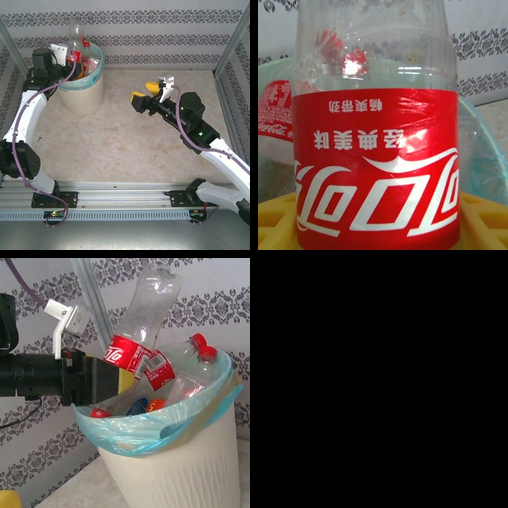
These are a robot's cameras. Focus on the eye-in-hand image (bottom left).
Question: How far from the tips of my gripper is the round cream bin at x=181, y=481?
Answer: 35.0 cm

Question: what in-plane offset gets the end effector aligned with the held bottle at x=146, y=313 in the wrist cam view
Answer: 1.6 cm to the right; 0.7 cm up

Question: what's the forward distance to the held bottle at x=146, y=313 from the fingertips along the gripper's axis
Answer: 34.6 cm

